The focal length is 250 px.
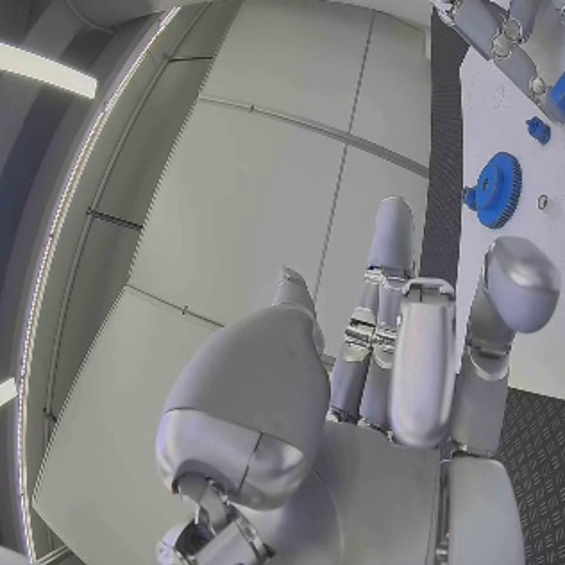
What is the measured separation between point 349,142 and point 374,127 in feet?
0.437

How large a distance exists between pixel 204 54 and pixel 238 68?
0.909m

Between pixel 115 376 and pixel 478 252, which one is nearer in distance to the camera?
pixel 478 252

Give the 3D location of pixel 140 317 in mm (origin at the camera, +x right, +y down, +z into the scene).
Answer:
(-528, 102, 823)

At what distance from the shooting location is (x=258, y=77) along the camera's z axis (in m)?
0.890

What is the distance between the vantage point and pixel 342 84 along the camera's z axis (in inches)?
33.63

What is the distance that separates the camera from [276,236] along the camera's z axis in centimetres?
77.0

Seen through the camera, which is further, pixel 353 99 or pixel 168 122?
pixel 168 122

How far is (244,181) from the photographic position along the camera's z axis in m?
0.798

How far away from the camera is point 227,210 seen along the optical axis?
31.18 inches

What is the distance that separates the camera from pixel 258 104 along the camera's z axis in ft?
2.855

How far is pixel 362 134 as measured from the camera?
827 mm

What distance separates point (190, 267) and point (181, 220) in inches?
5.43

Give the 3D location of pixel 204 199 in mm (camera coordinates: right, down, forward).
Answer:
(-271, -227, 805)

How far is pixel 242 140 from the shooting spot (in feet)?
2.712

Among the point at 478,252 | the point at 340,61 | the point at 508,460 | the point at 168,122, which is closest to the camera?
the point at 508,460

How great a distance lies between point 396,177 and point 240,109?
64.2 centimetres

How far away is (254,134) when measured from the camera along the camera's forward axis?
830 mm

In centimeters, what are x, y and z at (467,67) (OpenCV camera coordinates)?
(27.7, -27.1, 24.8)

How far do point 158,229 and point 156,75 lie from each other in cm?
124.1

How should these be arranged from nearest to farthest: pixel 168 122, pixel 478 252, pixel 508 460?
pixel 508 460, pixel 478 252, pixel 168 122

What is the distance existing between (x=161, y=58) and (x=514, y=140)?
6.843 ft
